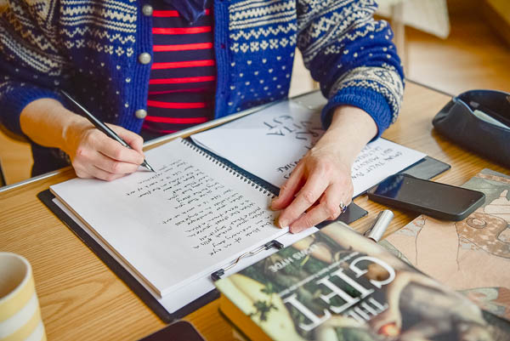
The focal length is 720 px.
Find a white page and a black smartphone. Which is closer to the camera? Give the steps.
White page: at (201, 282), depth ≈ 67.9 cm
Black smartphone: at (427, 197), depth ≈ 77.2 cm
Compare the depths: 67.9 < 77.2
Answer: white page
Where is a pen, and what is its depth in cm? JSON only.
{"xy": [103, 127], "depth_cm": 83.6}
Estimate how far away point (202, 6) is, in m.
0.935
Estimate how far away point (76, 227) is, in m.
0.760
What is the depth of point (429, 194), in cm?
77.9
